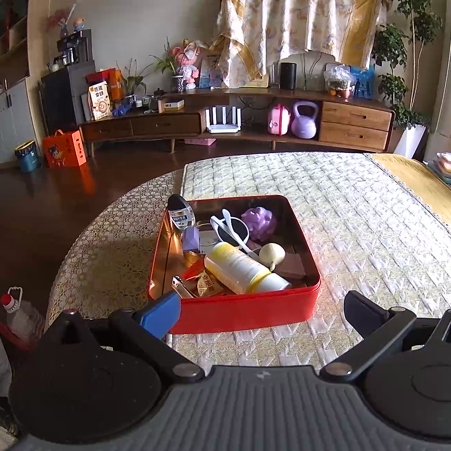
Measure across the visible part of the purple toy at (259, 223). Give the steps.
Actual size ~ 3.9 cm
Opposite edges: (248, 228), (274, 217)
Size in the image = sqrt((274 - 248)**2 + (228 - 217)**2) = 28 px
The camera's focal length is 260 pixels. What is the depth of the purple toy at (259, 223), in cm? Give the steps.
Depth = focal length * actual size / size in the image = 260 * 3.9 / 28 = 36.2 cm
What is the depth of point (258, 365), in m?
0.25
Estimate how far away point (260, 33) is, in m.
1.44
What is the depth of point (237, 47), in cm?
148.9
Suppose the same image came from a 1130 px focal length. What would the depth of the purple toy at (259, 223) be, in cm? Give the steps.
Depth = focal length * actual size / size in the image = 1130 * 3.9 / 28 = 157.4 cm
